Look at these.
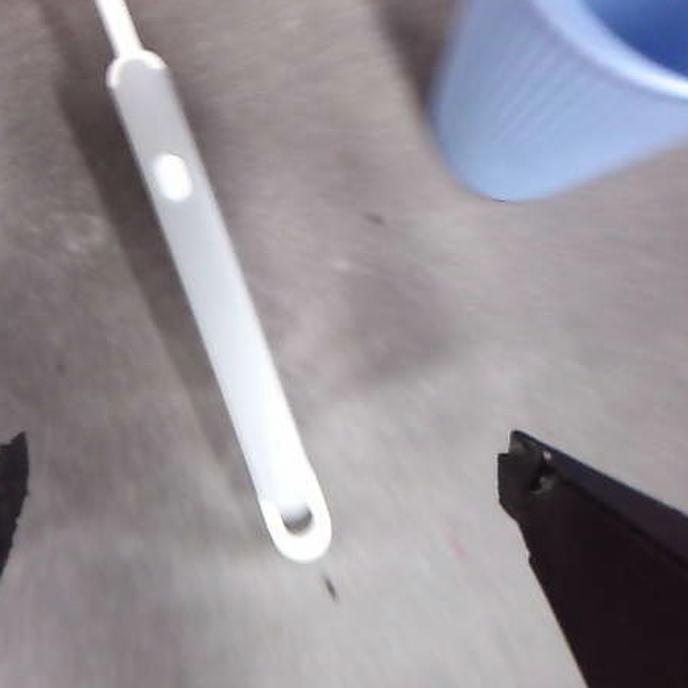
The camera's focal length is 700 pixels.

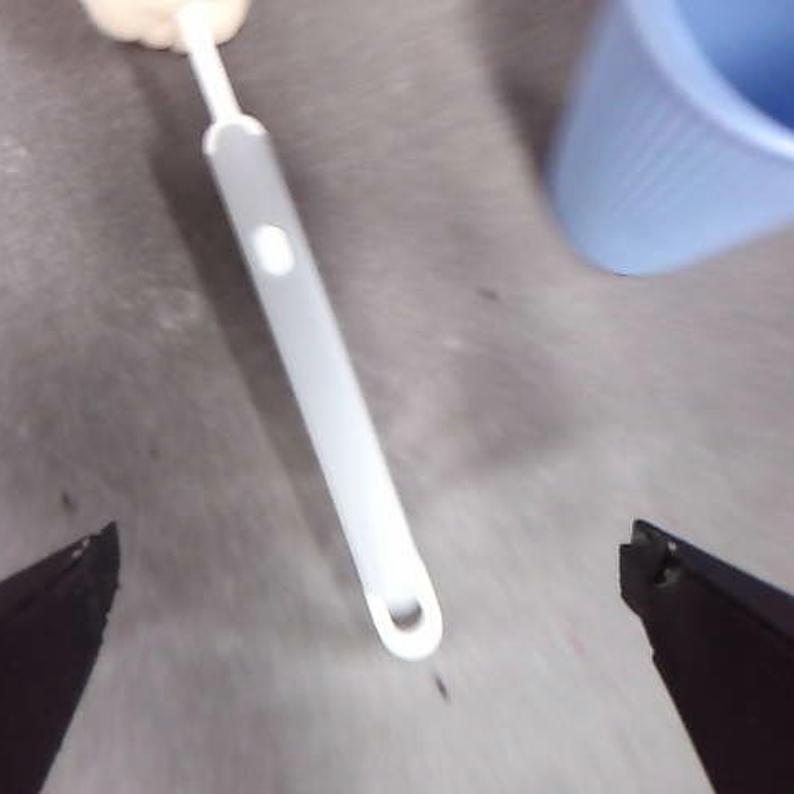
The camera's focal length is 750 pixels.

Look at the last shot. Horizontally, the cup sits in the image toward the right.
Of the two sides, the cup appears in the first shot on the right.
